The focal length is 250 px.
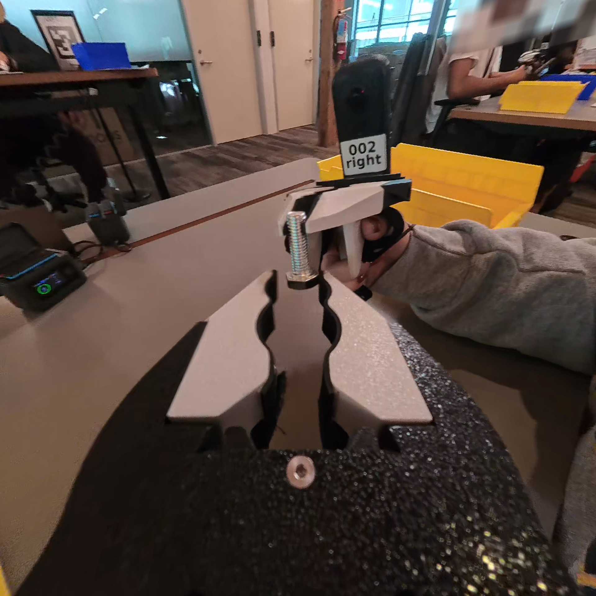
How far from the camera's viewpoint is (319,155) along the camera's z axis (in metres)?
3.18

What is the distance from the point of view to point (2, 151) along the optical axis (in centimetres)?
116.9

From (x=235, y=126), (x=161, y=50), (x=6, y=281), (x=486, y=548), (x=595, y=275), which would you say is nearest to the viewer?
(x=486, y=548)

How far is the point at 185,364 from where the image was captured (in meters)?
0.08

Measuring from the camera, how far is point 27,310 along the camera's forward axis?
33.1 centimetres

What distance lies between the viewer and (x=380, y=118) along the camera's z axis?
0.667ft

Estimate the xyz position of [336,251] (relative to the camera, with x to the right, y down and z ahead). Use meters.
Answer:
(0.032, -0.039, 0.208)

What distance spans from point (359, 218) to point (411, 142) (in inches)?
81.18

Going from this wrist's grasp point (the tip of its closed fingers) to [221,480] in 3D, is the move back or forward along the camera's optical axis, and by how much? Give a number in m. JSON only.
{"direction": "back", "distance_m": 0.104}

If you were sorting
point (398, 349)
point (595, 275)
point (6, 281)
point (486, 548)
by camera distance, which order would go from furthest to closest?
point (6, 281) > point (595, 275) > point (398, 349) > point (486, 548)

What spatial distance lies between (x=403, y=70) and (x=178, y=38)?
2.95m

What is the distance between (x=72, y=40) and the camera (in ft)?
5.37

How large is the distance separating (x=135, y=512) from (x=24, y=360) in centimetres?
35.5

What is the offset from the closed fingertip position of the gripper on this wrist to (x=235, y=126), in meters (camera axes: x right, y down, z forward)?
(-0.958, -2.605, 3.675)

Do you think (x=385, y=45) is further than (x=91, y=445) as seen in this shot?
Yes

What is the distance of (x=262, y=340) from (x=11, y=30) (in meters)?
2.49

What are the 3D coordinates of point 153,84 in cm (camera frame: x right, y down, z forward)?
(-173.4, -255.6, 299.5)

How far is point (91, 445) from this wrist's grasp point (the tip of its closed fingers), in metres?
0.23

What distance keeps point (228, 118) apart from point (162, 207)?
13.247 feet

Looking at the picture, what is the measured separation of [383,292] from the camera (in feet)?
0.84

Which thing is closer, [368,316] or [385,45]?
[368,316]

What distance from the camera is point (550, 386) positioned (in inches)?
9.37

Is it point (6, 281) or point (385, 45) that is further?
point (385, 45)

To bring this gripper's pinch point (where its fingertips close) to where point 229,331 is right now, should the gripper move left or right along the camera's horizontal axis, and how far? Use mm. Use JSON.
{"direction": "left", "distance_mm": 25}

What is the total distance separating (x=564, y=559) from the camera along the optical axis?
0.15m

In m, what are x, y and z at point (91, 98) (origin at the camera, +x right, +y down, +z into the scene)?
(-0.977, -0.941, 1.180)

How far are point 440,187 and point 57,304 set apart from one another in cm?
66.5
